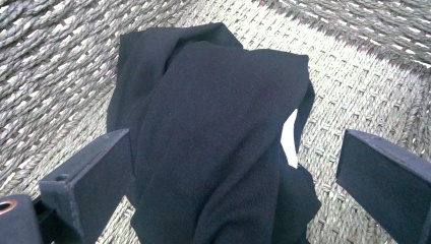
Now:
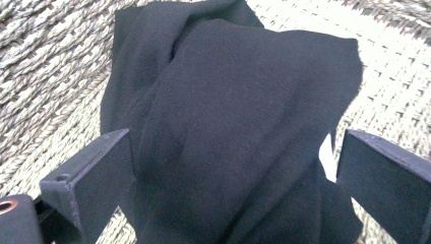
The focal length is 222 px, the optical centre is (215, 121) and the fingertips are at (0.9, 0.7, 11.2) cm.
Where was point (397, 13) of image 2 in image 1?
[354, 34]
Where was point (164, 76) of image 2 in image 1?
[158, 86]
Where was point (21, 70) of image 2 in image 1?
[46, 83]
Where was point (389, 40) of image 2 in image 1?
[348, 55]
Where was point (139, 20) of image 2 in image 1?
[140, 43]
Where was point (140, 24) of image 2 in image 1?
[140, 46]
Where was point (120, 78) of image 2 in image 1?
[123, 89]
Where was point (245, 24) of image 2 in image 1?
[225, 45]
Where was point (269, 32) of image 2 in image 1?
[242, 50]
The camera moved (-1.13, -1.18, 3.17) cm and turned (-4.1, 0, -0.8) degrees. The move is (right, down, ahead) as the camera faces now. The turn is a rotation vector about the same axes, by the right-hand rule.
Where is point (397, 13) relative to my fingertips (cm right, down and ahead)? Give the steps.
Same point in image 1: (354, 34)
Lens distortion: small
Without the rotation = (354, 34) rotated by (4.1, 0, 0.8) degrees = (360, 17)
Disparity in x = 360 − 397 = -37 px
Pixels from centre = 360 − 215 = 145 px
Depth = (focal length × move right − pixels from centre × move ahead) / disparity = (222 × (-1.13) − 145 × 3.17) / (-37) = (-250.86 − 459.65) / (-37) = -710.51 / (-37) = 19.2 cm
Right of the camera ≈ 16.0 cm
Down from the camera ≈ -9.4 cm
Offset = (right, down, depth) − fingertips = (16.0, -9.4, 19.2) − (0.9, 0.7, 11.2) = (15.1, -10.1, 8.0) cm
Is that point where the fingertips would close? no
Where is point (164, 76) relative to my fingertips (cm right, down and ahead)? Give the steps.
Same point in image 1: (158, 86)
Lens distortion: small
Without the rotation = (158, 86) rotated by (4.1, 0, 0.8) degrees = (158, 69)
Disparity in y = 69 − 76 = -7 px, too small to triangulate
Depth ≈ 12.1 cm
Right of the camera = (x − centre x) × depth / focal length = (164 − 215) × 12.1 / 222 = -2.8 cm
Down from the camera = (y − centre y) × depth / focal length = (76 − 121) × 12.1 / 222 = -2.5 cm
Offset = (right, down, depth) − fingertips = (-2.8, -2.5, 12.1) − (0.9, 0.7, 11.2) = (-3.7, -3.2, 0.9) cm
Is that point where the fingertips would close? no
